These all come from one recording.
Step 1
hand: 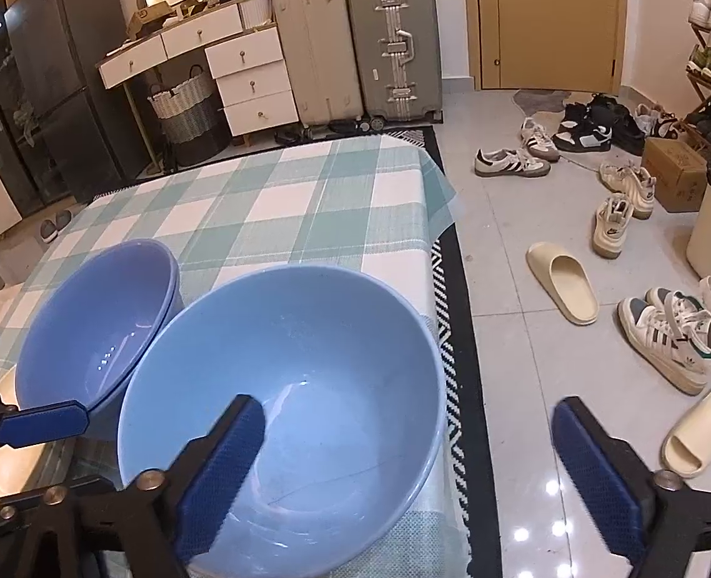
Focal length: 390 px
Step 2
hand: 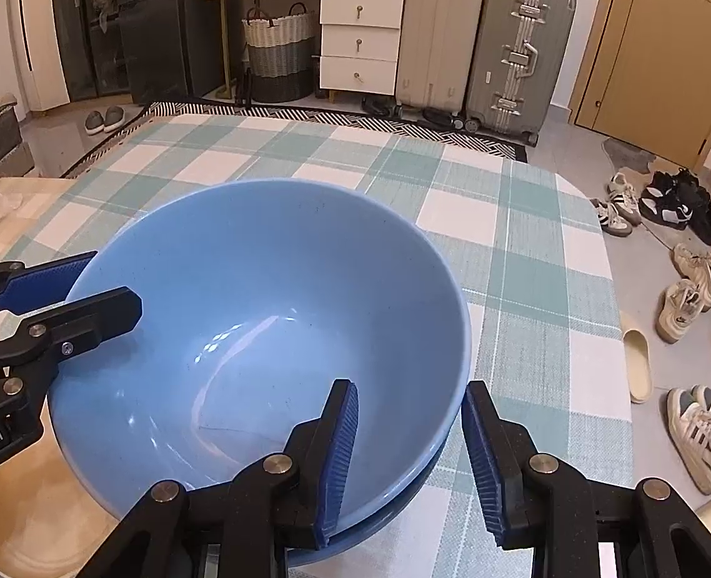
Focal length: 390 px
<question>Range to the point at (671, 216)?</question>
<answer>1272 mm or so.</answer>
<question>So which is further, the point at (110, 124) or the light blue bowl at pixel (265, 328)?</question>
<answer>The point at (110, 124) is farther.</answer>
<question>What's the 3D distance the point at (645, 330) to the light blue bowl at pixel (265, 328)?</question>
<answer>About 1176 mm.</answer>
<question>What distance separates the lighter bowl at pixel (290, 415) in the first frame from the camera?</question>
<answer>It's about 260 mm away.</answer>
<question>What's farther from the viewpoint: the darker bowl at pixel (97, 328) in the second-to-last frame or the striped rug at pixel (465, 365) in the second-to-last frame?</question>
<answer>That's the striped rug.</answer>
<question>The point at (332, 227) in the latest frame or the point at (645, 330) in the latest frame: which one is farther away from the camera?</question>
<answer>Probably the point at (645, 330) in the latest frame.</answer>
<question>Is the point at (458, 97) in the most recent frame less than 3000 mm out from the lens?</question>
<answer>yes</answer>
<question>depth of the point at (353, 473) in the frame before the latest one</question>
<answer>I'd say 225 mm.</answer>
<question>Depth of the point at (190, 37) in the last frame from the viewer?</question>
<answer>About 1731 mm from the camera.</answer>
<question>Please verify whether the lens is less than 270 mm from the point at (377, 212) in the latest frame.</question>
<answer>yes</answer>
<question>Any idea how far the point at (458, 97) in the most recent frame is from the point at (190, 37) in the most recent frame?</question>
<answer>About 1574 mm.</answer>
